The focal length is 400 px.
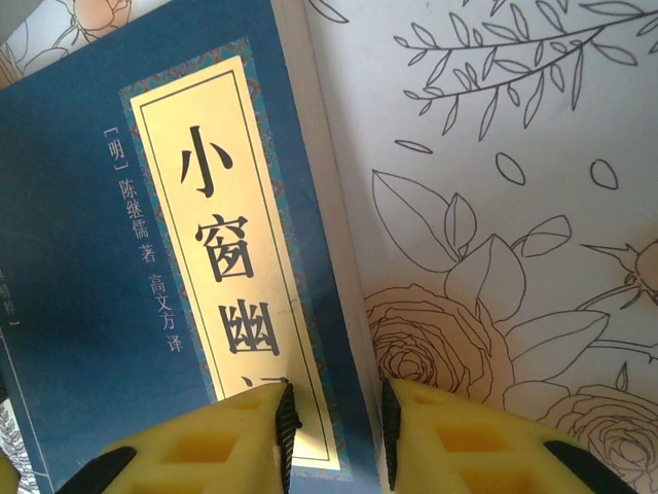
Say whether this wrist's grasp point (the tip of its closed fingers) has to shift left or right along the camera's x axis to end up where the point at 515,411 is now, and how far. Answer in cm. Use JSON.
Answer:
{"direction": "right", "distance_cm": 3.8}

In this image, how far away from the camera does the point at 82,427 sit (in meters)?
0.123

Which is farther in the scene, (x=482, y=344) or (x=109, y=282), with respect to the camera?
(x=109, y=282)

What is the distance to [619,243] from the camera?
0.072m

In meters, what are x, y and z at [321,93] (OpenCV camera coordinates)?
(-0.002, -0.032, 0.084)

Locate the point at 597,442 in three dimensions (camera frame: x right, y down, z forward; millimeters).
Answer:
(53, 39, 79)

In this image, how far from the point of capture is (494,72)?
0.239 ft

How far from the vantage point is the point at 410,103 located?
0.259ft

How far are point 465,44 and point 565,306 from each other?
5.3cm

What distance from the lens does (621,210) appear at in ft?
0.231

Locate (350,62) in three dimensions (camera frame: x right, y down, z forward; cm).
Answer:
(0.4, -3.7, 8.1)

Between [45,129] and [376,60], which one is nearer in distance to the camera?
[376,60]

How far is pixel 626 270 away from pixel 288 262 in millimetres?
64

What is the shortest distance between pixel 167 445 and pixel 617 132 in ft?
0.302

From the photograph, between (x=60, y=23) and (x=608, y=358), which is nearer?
(x=608, y=358)

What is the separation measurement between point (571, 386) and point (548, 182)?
0.041 metres

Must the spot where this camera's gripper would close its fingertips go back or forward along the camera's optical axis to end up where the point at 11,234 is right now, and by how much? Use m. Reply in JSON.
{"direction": "forward", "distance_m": 0.022}

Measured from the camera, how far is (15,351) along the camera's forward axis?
12.7 cm

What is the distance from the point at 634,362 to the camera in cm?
7.4

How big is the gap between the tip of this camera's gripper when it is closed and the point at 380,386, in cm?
1.1

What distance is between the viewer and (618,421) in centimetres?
7.7

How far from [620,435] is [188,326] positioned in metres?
0.096

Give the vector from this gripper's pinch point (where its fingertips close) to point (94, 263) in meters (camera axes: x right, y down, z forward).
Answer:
(-0.064, -0.031, 0.012)

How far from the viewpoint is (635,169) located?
0.225ft

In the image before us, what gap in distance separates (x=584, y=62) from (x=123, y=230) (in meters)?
0.104
